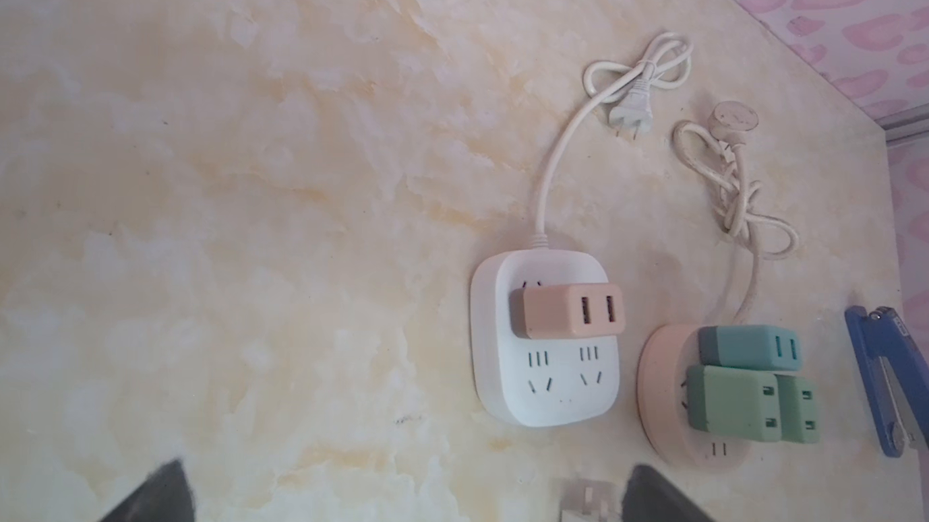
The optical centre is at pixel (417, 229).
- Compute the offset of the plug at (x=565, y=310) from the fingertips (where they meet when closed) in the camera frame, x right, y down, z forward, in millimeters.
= [83, -15, 133]
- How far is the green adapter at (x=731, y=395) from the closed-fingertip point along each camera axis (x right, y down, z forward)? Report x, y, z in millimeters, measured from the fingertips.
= [218, 48, 202]
